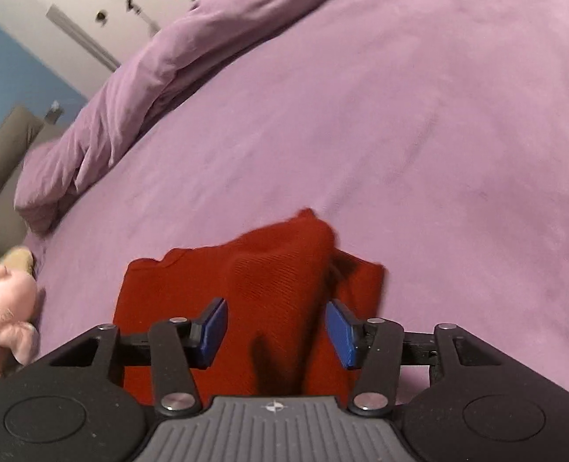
Determine whether the spot at <412, 91> is positioned at a distance of less than 130 millimetres from the camera.
Nope
Would the spot at <252, 184> be farther from the viewpoint than the spot at <197, 152>?
Nope
What's the camera's distance to the spot at <75, 180>? [millimetres] A rough figure will do.
About 901 millimetres
Looking at this photo, what's the depth of the spot at <18, 106>? [millimetres] A rough figure will do.
About 1340 millimetres
How much farther from the camera is the spot at <114, 49> than the spot at <59, 242>? [millimetres] A rough figure will do.
About 903 millimetres
From the spot at <412, 91>, how far is the spot at <75, 180>? [millimetres] A rough figure will do.
About 1029 millimetres
Now find how far the spot at <197, 152> is from the spot at <59, 242>. [millimetres] A rough figure will do.
About 684 millimetres
